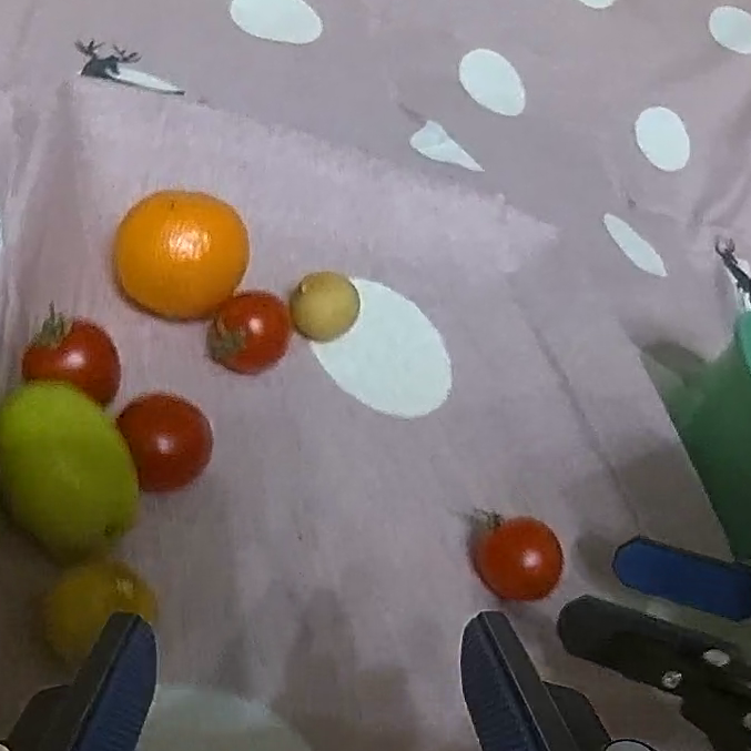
**Planning a pinch grasp on the orange at (182, 243): how wide is it? In centimetres, please. Digits only.**
4.5

**checking depth order, the red fruit at (77, 354) or the orange at (182, 243) nearer the camera?**
red fruit

**Please tell me the depth of the small yellow fruit at (323, 303) as seen from the camera. In centimetres, please. Digits only.**
25.0

**What's the spatial distance between the small yellow fruit at (323, 303) and the orange at (182, 243)? In centimetres, please. Digits only.**
6.2

